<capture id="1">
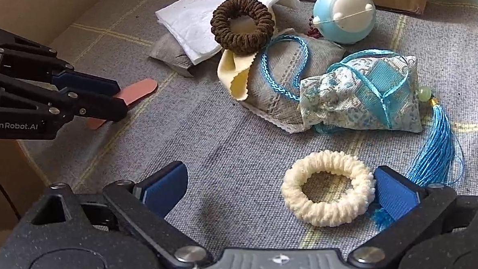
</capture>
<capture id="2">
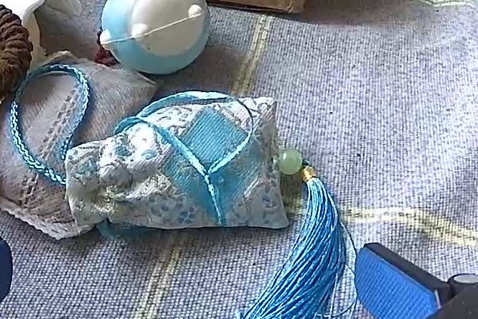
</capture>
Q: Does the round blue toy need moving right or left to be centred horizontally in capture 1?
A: left
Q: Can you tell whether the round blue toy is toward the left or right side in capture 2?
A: left
